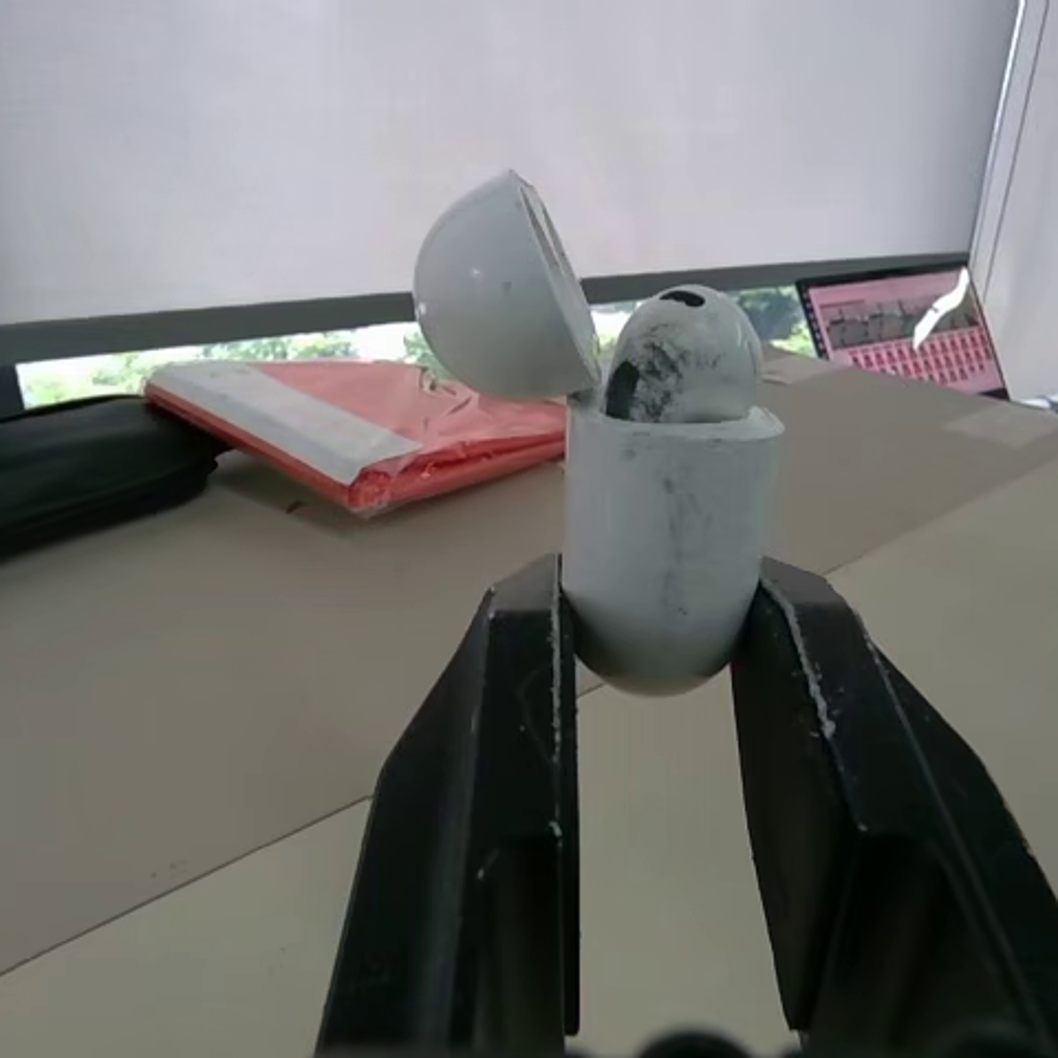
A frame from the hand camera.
Could you estimate how far the earbud case is from the camera? (in inches) Tell me briefly.
The camera is separated from the earbud case by 3.1 in.
Set the gripper width for the lid: how wide is it? (in inches) Tell me briefly.
From the image, the width of the lid is estimated at 0.6 in.
